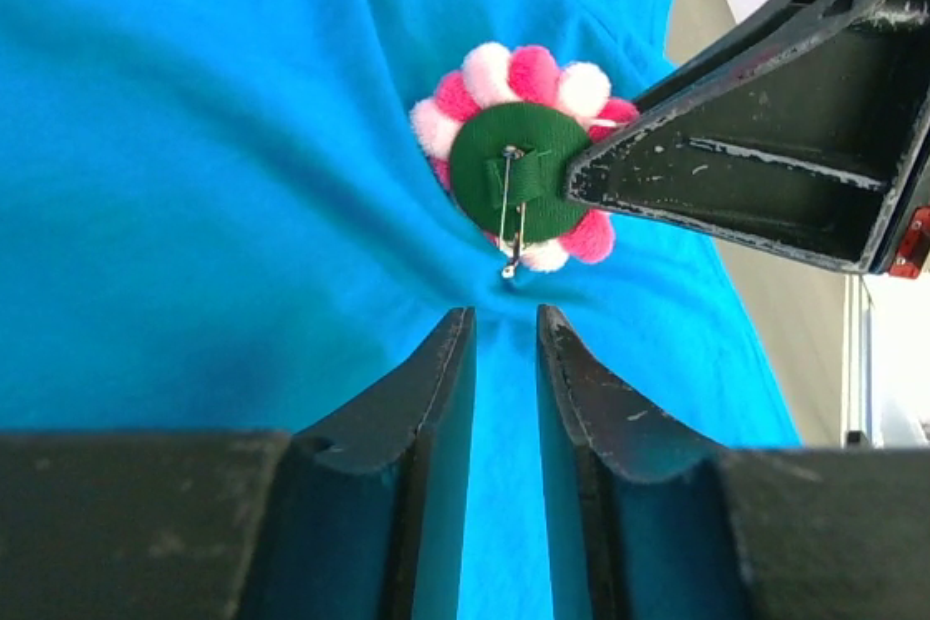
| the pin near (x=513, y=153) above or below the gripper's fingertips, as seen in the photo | Above. |
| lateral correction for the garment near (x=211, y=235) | Left. |
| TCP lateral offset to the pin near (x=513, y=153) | Right by 3 mm. |
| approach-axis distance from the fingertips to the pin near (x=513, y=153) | 50 mm. |
